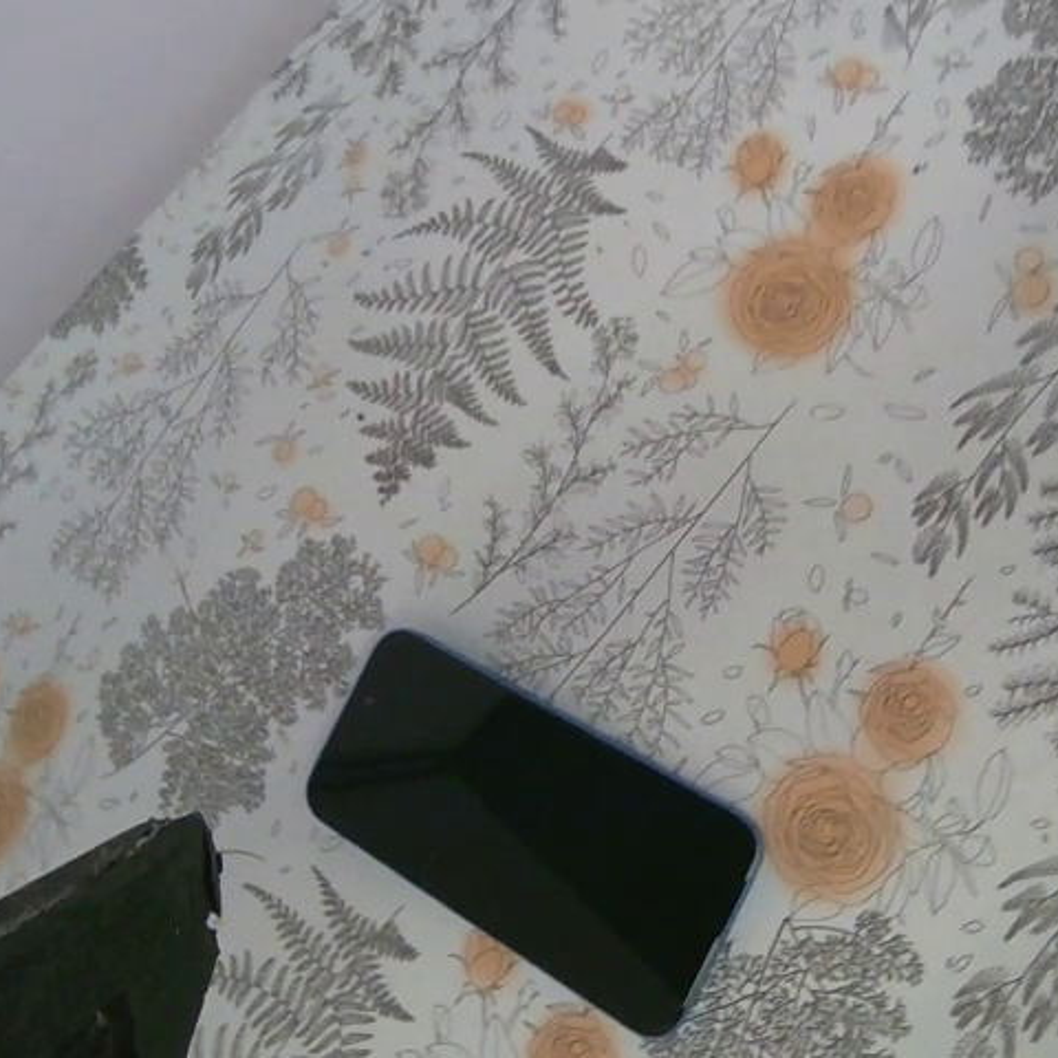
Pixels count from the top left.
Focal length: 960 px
Query: In the real world, how wide is the phone @ [580, 854]? Tell me briefly.
Result: Best guess: 2.8 inches.
Query: How far does the camera sit from the phone @ [580, 854]? Tell me briefly.
Result: Its depth is about 11.7 inches.
